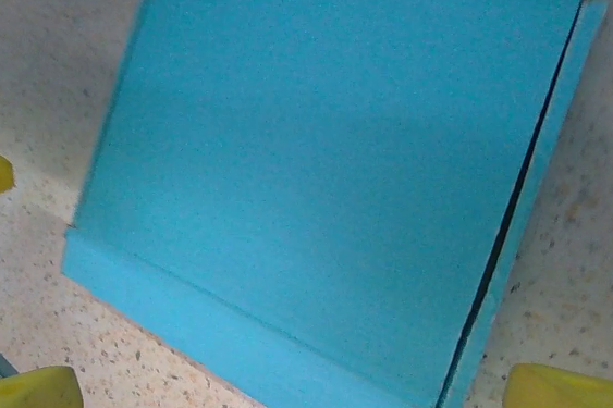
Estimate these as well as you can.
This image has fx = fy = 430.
Operator: What would it take, sideways and vertically, for the arm to point at the box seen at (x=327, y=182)?
Robot: 0.6 inches to the right and 0.7 inches up, then it's aligned.
Operator: Approach-axis distance from fingertips to the box, please.
Robot: That'd be 3.2 inches.
